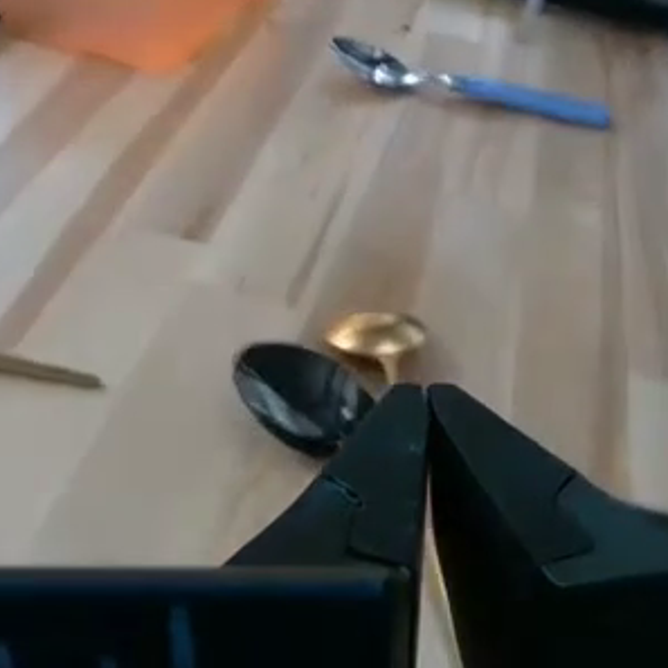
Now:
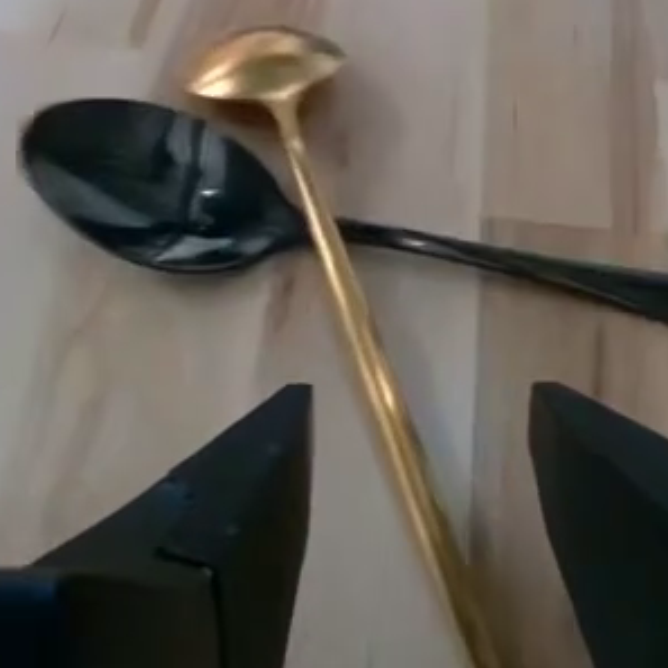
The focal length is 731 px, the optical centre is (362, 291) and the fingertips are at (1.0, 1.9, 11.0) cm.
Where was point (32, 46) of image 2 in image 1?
[224, 296]
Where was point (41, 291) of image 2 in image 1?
[224, 461]
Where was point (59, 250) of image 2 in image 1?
[237, 438]
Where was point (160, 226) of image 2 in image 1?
[326, 435]
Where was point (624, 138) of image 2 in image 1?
[603, 406]
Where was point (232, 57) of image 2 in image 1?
[356, 324]
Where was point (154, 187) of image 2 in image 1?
[322, 409]
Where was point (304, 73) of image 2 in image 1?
[403, 340]
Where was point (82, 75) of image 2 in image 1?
[254, 319]
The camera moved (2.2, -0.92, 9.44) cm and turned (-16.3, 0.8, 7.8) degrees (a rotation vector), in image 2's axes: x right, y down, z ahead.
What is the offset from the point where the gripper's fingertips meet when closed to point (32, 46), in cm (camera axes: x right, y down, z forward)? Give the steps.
In image 1: (224, 296)
Lens distortion: small
Corrected for the turn = (224, 296) rotated by (16.3, -0.8, -7.8) degrees = (196, 104)
Parallax in x = 196 - 32 = 164 px
Pixels from centre = 196 - 362 = -166 px
Depth = (focal length * move right - pixels from centre * move ahead) / parallax = (731 * 2.2 - (-166) * 9.44) / 164 = (1608.2 - (-1567.04)) / 164 = 3175.24 / 164 = 19.4 cm
Right of the camera = (x - centre x) * depth / focal length = (32 - 362) * 19.4 / 731 = -8.8 cm
Down from the camera = (y - centre y) * depth / focal length = (46 - 291) * 19.4 / 731 = -6.5 cm
From the fingertips = (right, down, depth) - fingertips = (-8.8, -6.5, 19.4) - (1.0, 1.9, 11.0) = (-9.8, -8.4, 8.4) cm
Between the fingers? no
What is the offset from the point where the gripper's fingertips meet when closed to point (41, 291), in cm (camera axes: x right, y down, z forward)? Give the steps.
In image 1: (224, 461)
Lens distortion: small
Corrected for the turn = (224, 461) rotated by (16.3, -0.8, -7.8) degrees = (227, 268)
Parallax in x = 227 - 41 = 186 px
Pixels from centre = 227 - 362 = -135 px
Depth = (focal length * move right - pixels from centre * move ahead) / parallax = (731 * 2.2 - (-135) * 9.44) / 186 = (1608.2 - (-1274.4)) / 186 = 2882.6 / 186 = 15.5 cm
Right of the camera = (x - centre x) * depth / focal length = (41 - 362) * 15.5 / 731 = -6.8 cm
Down from the camera = (y - centre y) * depth / focal length = (291 - 291) * 15.5 / 731 = 0.0 cm
From the fingertips = (right, down, depth) - fingertips = (-6.8, 0.0, 15.5) - (1.0, 1.9, 11.0) = (-7.8, -1.9, 4.5) cm
Between the fingers? no
